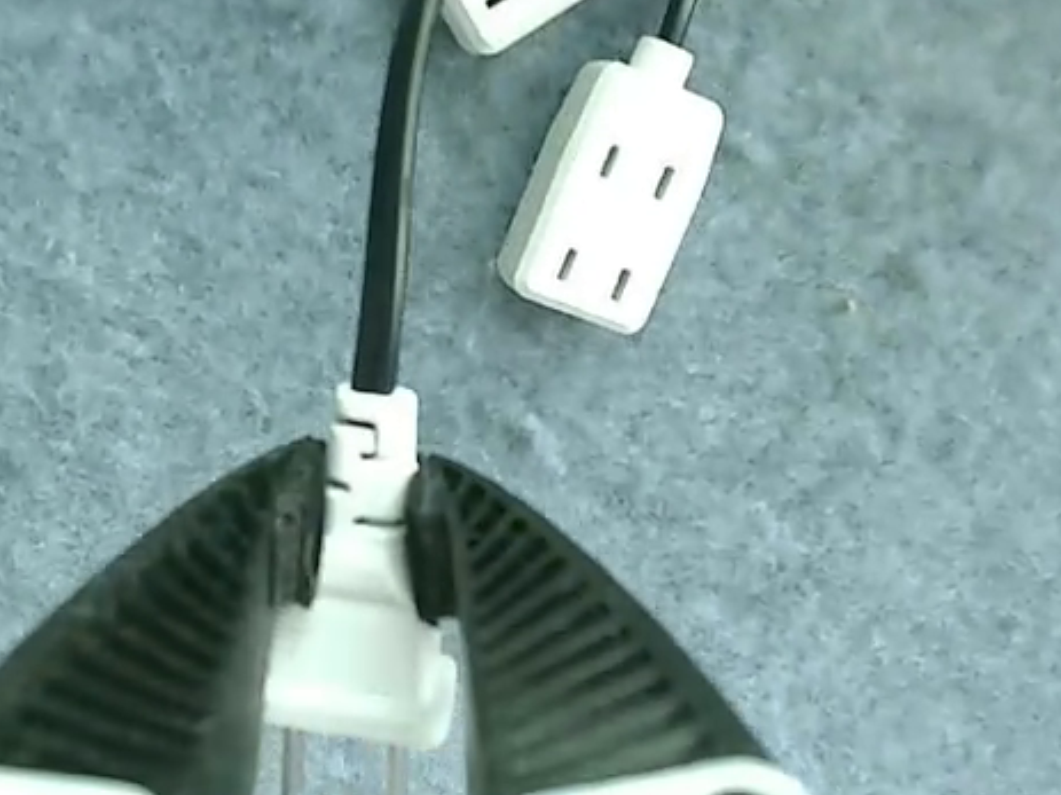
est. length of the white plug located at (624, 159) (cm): 5.7
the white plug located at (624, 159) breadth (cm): 3.3
